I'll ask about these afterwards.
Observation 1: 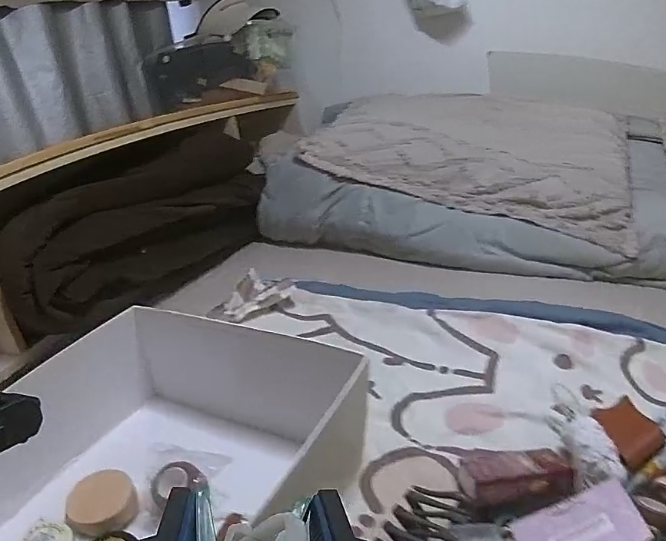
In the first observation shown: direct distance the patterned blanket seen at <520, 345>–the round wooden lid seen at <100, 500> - 49.4 cm
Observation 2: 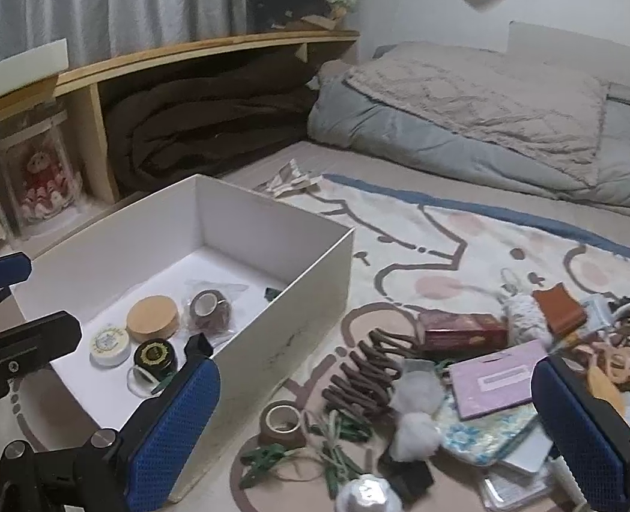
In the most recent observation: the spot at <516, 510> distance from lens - 21.4 cm
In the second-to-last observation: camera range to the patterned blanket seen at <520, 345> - 55.2 cm
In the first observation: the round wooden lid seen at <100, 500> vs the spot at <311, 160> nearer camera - The round wooden lid seen at <100, 500>
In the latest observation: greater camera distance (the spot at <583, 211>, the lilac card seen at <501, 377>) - The spot at <583, 211>
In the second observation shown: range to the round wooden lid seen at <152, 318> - 41.4 cm
